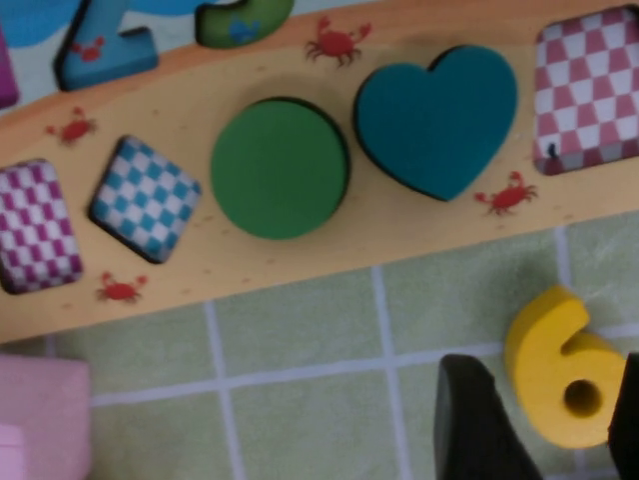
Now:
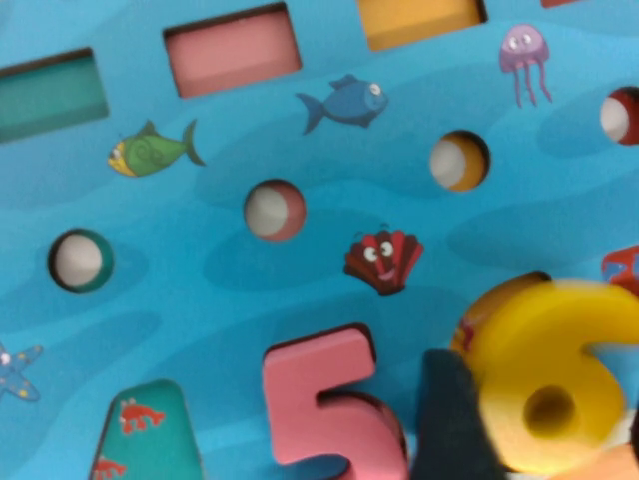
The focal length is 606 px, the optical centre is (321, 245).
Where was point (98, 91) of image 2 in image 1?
out of view
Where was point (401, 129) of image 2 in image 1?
out of view
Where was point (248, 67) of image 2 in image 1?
out of view
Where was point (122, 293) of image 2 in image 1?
out of view
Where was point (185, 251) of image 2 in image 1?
out of view
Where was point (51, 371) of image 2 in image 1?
out of view
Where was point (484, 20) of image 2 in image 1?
out of view
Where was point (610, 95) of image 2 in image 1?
out of view
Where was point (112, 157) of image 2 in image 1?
out of view
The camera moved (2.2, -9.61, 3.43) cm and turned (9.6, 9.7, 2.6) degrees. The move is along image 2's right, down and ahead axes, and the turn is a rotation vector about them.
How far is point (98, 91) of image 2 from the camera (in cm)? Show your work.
Same point in image 1: out of view, so can't triangulate
Depth by eye: about 11.9 cm
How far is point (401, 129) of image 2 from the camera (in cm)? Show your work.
Same point in image 1: out of view, so can't triangulate
Depth by eye: about 12.1 cm
